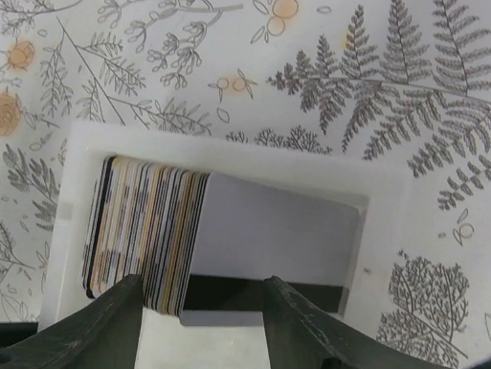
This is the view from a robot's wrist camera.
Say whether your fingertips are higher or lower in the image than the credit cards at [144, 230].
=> Lower.
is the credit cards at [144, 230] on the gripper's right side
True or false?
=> False.
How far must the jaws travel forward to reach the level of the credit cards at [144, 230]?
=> 1.7 cm.
